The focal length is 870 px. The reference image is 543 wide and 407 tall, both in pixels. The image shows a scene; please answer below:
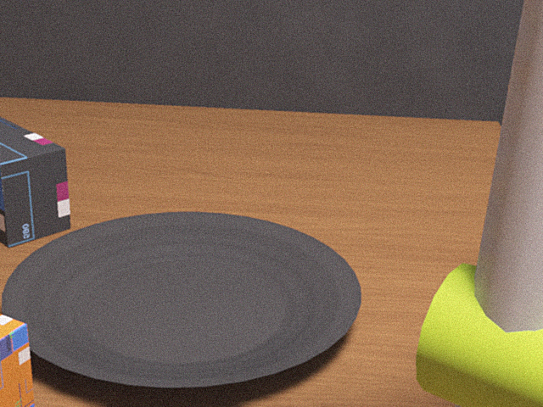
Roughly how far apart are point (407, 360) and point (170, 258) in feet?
0.723

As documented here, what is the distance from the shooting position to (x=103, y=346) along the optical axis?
0.587 meters

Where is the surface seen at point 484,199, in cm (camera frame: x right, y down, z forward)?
(20.9, -0.4, 85.7)

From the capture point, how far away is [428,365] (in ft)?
1.053

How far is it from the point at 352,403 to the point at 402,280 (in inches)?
6.84

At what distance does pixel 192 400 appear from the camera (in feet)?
1.779

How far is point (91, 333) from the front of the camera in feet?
1.975

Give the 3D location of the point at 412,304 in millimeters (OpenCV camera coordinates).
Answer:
(108, 77, 662)

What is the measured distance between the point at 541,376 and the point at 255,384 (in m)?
0.289

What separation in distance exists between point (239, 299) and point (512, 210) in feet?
1.241

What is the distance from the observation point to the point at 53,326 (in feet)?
1.952

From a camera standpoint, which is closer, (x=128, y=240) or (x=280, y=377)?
(x=280, y=377)

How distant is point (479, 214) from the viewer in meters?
0.824

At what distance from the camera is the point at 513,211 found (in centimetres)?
29.5

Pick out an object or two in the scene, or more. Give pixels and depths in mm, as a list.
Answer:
- box (2, 178): 702 mm
- plate (182, 298): 650 mm

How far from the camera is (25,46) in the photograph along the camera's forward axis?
1.096 metres

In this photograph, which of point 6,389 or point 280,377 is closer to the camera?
point 6,389
